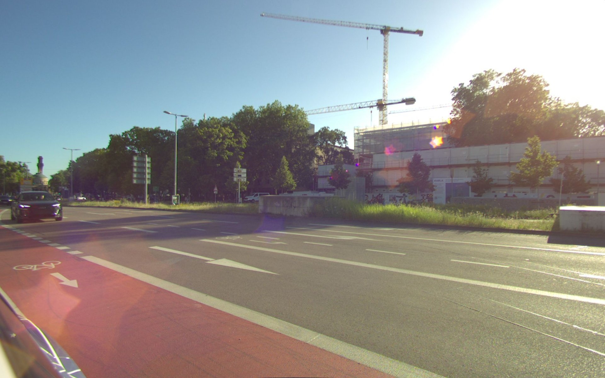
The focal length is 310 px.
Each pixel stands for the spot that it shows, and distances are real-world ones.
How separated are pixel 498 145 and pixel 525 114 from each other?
46.5ft

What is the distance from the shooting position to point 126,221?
17219mm

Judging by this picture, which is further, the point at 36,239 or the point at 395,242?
the point at 36,239

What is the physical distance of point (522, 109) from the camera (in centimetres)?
5004

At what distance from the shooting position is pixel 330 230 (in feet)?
38.9

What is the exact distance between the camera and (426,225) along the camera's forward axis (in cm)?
1228

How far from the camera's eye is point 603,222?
9331 mm

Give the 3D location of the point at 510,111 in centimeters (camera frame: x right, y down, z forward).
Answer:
(3250, -1141, 4807)

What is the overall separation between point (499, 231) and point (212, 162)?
59165mm

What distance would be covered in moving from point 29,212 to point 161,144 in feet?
211

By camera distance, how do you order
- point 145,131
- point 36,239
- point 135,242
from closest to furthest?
point 135,242
point 36,239
point 145,131

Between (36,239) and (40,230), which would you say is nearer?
(36,239)

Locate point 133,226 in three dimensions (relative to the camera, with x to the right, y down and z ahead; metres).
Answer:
(-7.58, 1.74, 14.52)

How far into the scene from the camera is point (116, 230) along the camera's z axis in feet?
43.3

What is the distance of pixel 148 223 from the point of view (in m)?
16.1

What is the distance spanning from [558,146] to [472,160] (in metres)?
9.36

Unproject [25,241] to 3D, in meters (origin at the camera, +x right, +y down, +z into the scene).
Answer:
(-8.89, 1.69, 10.25)

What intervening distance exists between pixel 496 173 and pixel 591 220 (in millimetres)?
38149

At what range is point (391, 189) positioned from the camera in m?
52.2

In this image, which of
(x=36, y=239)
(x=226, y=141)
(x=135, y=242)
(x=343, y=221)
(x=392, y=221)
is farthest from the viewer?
(x=226, y=141)

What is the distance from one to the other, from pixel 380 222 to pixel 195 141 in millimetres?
57312

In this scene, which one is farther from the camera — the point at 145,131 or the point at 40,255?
the point at 145,131

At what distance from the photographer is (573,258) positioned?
6473 mm
